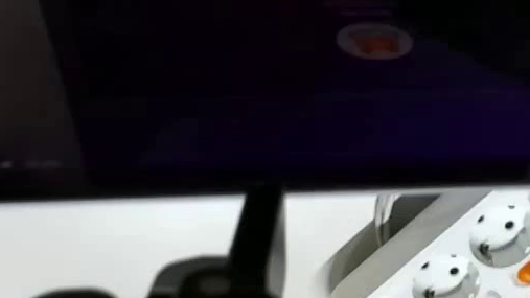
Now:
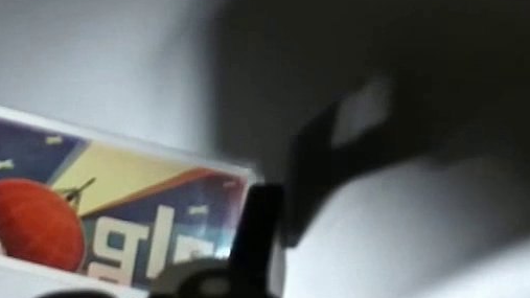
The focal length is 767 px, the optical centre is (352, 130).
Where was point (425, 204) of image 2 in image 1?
out of view
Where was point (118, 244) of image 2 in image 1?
out of view
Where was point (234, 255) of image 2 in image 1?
on the gripper
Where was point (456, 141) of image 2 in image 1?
out of view
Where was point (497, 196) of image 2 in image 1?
out of view
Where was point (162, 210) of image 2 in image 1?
out of view
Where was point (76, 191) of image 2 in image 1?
out of view
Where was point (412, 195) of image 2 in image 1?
out of view
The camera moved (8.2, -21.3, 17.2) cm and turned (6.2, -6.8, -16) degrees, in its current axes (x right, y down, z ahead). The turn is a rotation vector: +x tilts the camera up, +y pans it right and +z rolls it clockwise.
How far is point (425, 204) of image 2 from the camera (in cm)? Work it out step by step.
Match in image 1: out of view, so can't triangulate
Depth by eye ~ 16.6 cm
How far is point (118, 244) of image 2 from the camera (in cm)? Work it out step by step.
Match in image 1: out of view, so can't triangulate
Depth by eye ~ 17.3 cm
